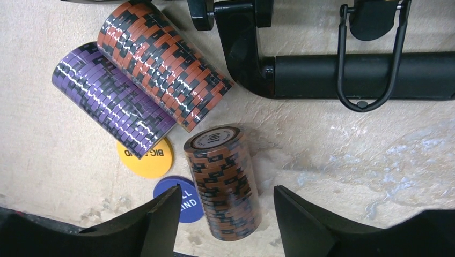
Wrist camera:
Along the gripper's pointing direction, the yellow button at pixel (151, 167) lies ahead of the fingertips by 38 mm.
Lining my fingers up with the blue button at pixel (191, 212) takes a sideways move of 32 mm left.
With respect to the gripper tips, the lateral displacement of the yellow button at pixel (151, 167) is 63 mm left.
